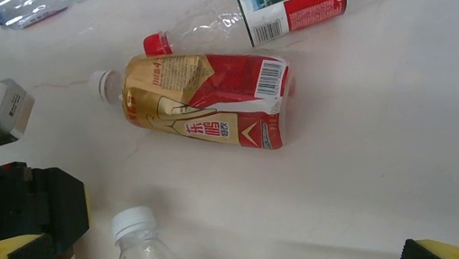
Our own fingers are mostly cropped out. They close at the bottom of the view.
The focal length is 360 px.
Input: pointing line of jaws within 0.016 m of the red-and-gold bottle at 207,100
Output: No.
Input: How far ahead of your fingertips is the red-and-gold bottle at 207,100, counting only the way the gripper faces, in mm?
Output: 187 mm.
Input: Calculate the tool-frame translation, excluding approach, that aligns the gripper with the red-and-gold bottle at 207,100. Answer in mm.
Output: 15 mm left, then 33 mm down.
